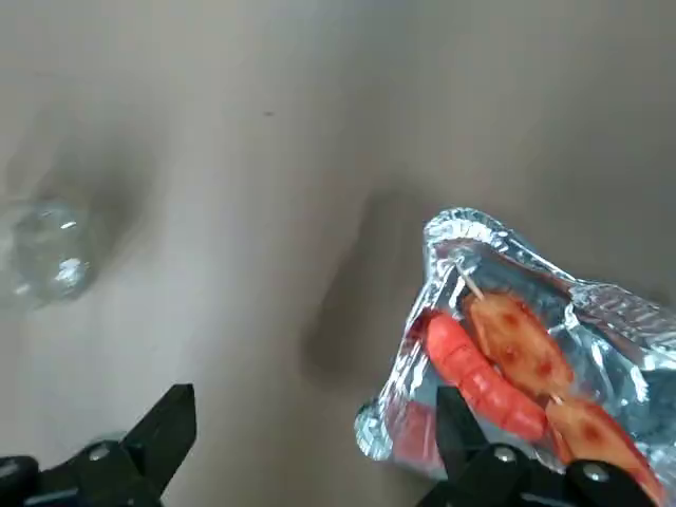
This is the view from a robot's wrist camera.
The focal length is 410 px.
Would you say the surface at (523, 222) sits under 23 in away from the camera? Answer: yes
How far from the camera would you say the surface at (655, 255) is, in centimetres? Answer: I'd say 25.7 cm.
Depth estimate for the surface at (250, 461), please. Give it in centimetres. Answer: Its depth is about 31.3 cm.
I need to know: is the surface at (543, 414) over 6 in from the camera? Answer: yes
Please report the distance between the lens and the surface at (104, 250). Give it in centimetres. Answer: Maybe 32.2 cm.
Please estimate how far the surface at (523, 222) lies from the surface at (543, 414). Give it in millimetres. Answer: Roughly 122 mm.
